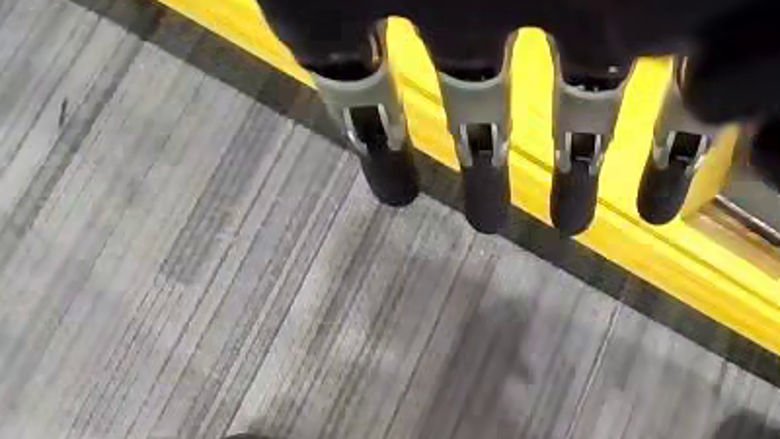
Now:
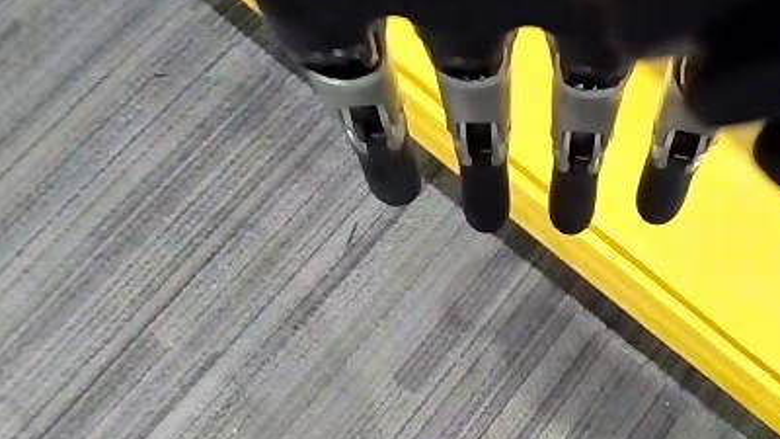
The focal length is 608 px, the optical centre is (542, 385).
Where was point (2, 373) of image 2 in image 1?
out of view
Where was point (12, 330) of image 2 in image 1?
out of view
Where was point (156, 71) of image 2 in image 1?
out of view
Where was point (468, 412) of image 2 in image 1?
[253, 302]
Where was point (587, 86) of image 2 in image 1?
on the gripper
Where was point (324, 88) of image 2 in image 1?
on the gripper
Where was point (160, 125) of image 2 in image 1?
out of view
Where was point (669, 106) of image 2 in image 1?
on the gripper
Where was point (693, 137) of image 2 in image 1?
on the gripper
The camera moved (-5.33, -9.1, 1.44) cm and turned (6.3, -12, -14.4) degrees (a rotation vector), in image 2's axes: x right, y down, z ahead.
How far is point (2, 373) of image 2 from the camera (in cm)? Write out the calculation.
Match in image 1: out of view, so can't triangulate
Depth ≈ 57.1 cm
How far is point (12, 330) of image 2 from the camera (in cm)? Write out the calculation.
Match in image 1: out of view, so can't triangulate
Depth ≈ 57.7 cm
